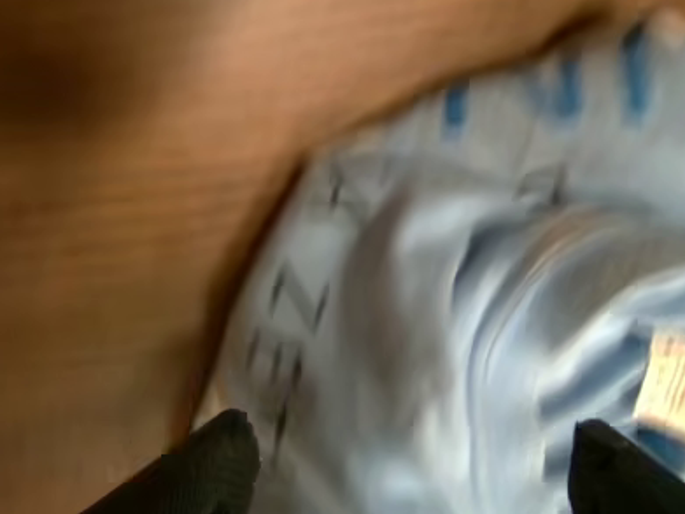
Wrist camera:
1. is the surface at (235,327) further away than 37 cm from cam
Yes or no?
no
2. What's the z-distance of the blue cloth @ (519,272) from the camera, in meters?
0.141
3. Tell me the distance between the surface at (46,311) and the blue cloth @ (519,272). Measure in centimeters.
11.8
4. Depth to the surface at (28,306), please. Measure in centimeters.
14.9
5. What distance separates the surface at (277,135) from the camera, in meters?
0.146
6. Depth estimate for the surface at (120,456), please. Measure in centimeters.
17.2
